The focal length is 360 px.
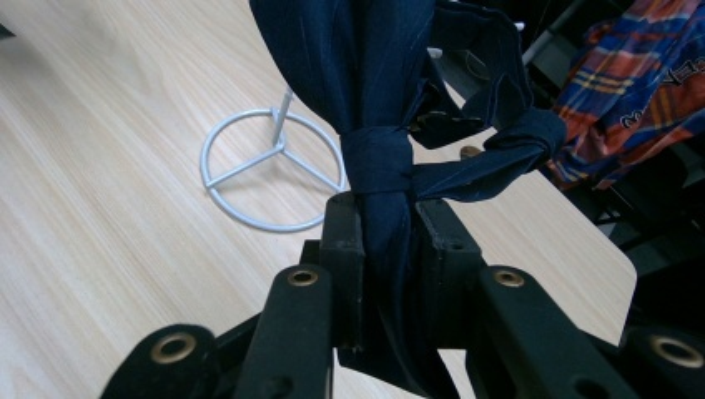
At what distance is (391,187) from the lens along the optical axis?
8.6 cm

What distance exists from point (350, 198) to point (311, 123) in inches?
11.86

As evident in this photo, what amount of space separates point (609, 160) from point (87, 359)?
997 mm

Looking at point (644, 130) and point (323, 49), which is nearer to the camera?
point (323, 49)

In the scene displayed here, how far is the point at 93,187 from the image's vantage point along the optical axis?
276 millimetres

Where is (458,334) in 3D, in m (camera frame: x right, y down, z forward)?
(0.023, 0.030, 0.078)

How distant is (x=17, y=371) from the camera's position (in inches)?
8.28

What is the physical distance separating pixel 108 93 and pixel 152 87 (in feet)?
0.119

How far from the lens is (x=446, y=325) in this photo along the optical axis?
0.255 feet

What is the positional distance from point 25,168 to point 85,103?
7.4 cm

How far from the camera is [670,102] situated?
74.0 centimetres

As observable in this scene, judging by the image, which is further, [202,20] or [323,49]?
[202,20]

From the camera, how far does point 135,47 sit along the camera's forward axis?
1.166ft

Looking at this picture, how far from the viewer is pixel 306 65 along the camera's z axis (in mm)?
83

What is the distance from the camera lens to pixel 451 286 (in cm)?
7.5

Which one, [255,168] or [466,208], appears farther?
[466,208]

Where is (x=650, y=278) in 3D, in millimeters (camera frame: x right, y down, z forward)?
(1056, 281, 1266)

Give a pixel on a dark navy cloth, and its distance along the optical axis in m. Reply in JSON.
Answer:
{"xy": [374, 92], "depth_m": 0.084}
